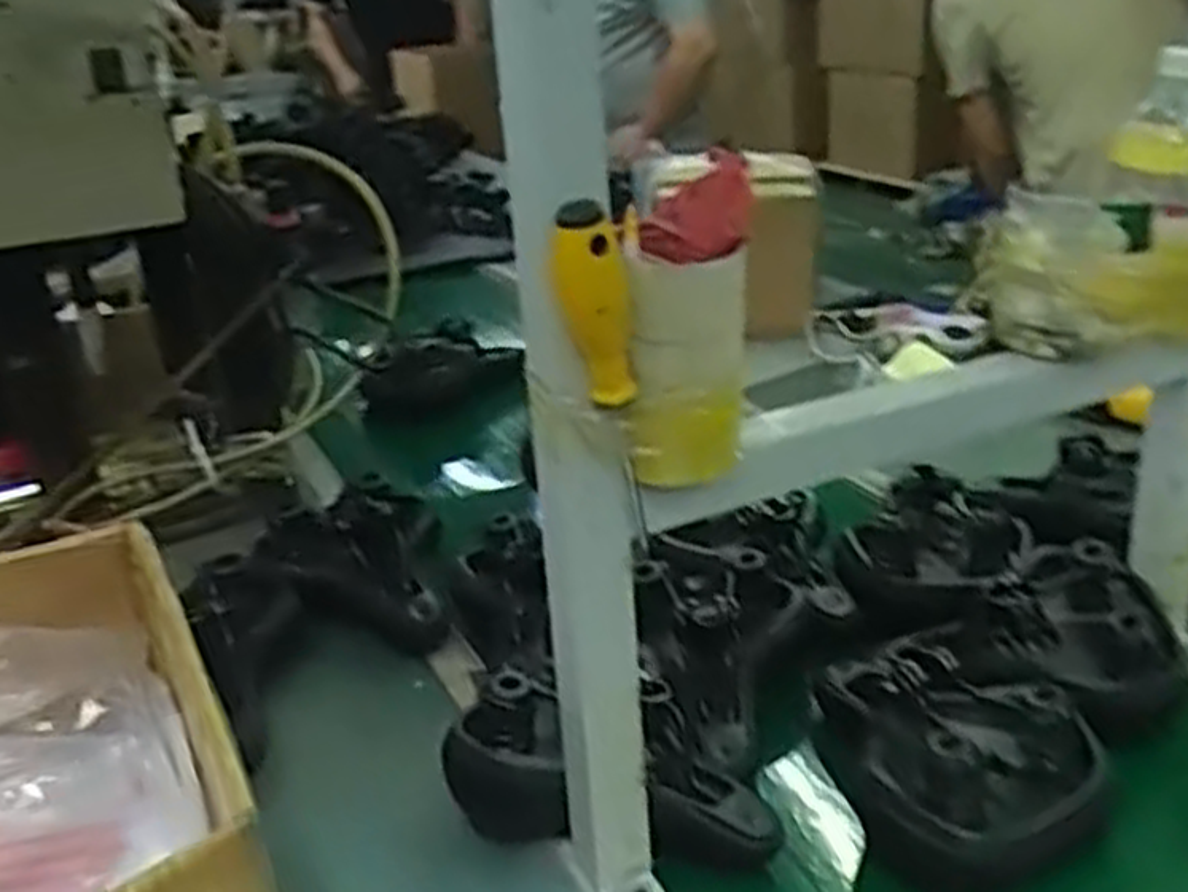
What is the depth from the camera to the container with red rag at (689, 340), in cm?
68.1
